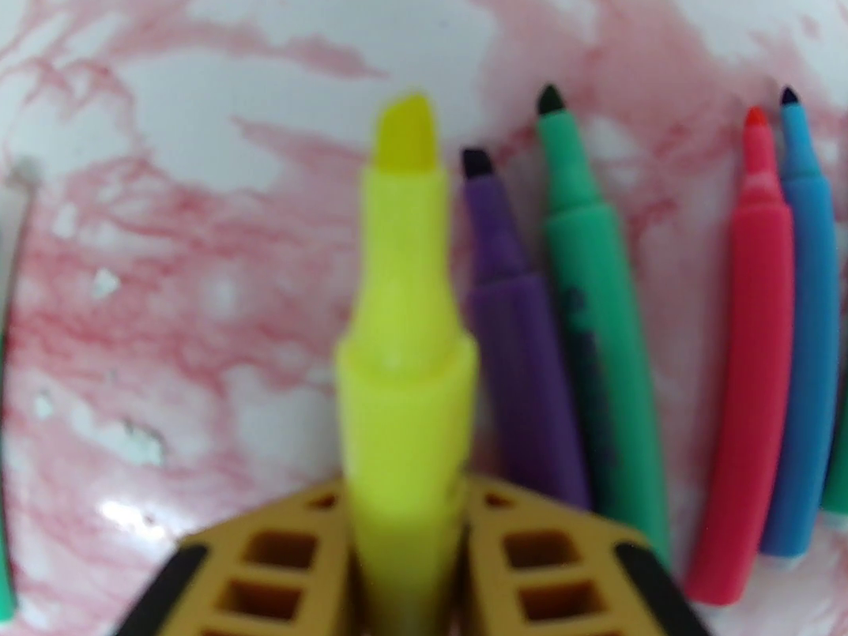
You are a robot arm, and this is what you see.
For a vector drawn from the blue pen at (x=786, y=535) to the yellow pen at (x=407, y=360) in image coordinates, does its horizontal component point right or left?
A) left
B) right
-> A)
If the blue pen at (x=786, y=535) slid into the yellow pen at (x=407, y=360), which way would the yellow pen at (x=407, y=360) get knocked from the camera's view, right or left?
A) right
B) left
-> B)
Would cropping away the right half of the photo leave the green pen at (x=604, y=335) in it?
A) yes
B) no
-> B)
